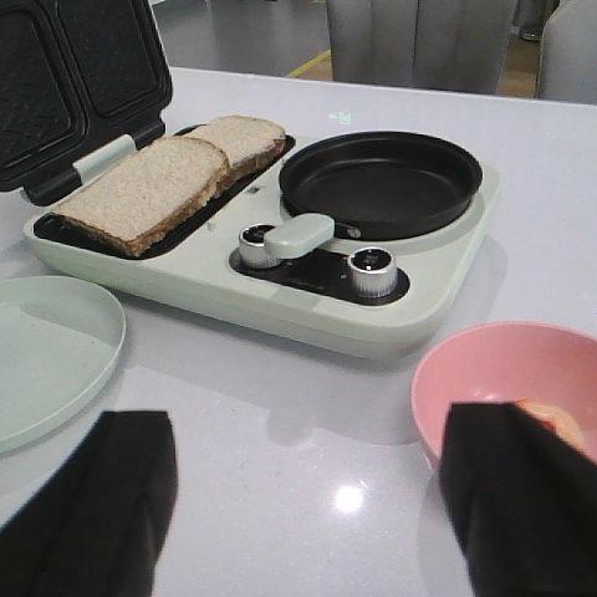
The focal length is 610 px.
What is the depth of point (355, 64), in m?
1.70
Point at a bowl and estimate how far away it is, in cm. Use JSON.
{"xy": [509, 361], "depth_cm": 37.0}
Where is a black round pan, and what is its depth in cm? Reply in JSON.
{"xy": [389, 185], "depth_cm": 53.1}
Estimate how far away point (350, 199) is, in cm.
51.2
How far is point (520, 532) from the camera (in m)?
0.08
